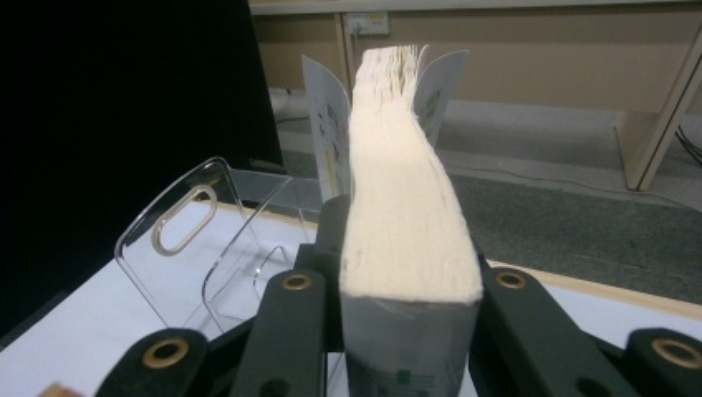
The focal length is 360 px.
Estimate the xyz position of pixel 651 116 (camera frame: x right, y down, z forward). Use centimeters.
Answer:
(111.0, -30.5, 131.9)

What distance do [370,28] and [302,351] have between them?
1.580 meters

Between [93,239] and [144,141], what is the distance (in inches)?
14.72

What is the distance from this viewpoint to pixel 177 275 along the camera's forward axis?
340 mm

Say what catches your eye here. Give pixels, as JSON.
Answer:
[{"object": "clear acrylic rack", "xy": [199, 230]}]

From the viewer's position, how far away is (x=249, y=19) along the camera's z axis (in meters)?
1.216

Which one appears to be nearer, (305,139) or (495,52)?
(495,52)

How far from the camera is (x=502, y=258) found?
1.241 meters

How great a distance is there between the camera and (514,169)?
64.33 inches

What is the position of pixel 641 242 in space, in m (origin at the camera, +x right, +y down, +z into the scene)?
(0.995, 0.148, 1.223)

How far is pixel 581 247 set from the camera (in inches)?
48.72

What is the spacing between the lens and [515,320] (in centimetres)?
6.2

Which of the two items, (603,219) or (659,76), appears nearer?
(659,76)

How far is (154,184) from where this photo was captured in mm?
1369

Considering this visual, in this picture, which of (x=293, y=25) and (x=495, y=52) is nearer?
(x=495, y=52)

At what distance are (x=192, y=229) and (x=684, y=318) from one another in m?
0.468

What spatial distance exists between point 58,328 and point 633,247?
1.519 meters

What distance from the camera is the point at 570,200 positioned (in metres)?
1.425
